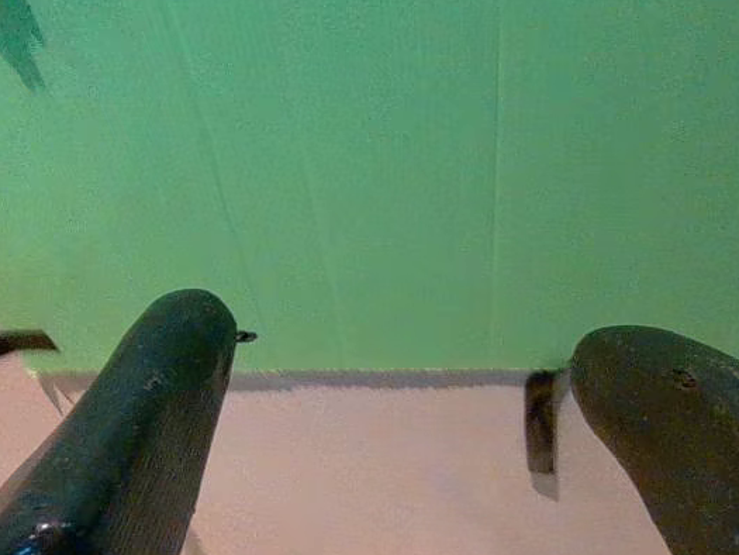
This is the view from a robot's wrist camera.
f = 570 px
Between the spot at pixel (x=134, y=289) and the spot at pixel (x=735, y=109), the one that lies farther from the camera is the spot at pixel (x=134, y=289).
From the viewpoint of this photo, the spot at pixel (x=258, y=247) is 290 millimeters away.
Out of the spot at pixel (x=324, y=165) and the spot at pixel (x=363, y=388), closest to the camera is the spot at pixel (x=324, y=165).
Between the spot at pixel (x=696, y=55) and the spot at pixel (x=93, y=242), the one lying at greater depth is the spot at pixel (x=93, y=242).
